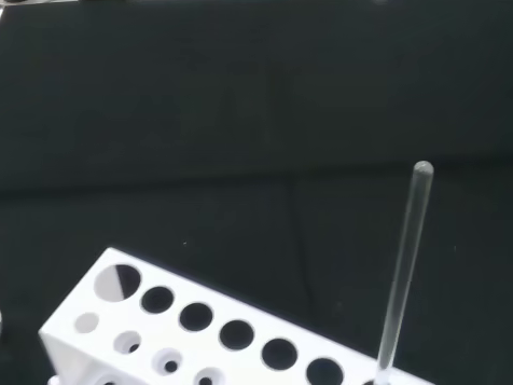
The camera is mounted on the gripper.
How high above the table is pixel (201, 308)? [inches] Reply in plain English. It's 3.1 inches up.
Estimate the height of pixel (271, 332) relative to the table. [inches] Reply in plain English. Its height is 3.5 inches.
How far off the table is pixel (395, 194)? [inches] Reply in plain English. It's 0.0 inches up.
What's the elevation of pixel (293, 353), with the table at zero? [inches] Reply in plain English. It's 3.1 inches up.
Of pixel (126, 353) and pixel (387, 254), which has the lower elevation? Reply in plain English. It's pixel (387, 254).
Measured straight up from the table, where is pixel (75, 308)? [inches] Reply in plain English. Its height is 3.4 inches.
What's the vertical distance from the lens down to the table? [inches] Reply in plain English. The camera is at 17.6 inches.
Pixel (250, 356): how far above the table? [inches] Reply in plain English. Its height is 3.5 inches.
